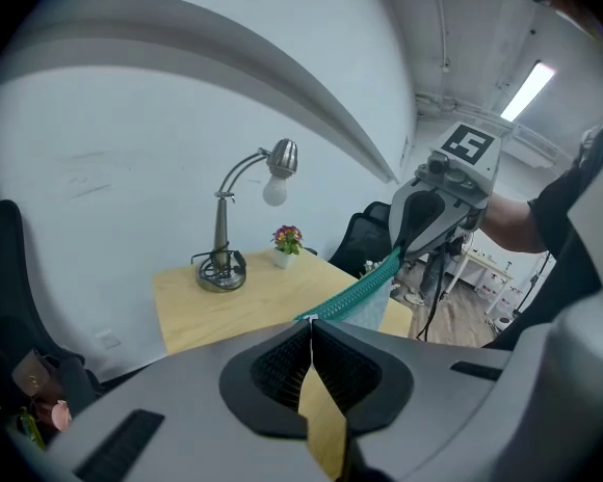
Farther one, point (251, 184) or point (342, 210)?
Point (342, 210)
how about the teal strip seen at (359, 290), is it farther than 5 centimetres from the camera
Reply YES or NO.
YES
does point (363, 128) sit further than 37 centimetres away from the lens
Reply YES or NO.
YES
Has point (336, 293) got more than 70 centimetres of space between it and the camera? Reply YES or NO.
NO
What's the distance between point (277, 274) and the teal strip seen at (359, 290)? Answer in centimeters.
42.3 centimetres
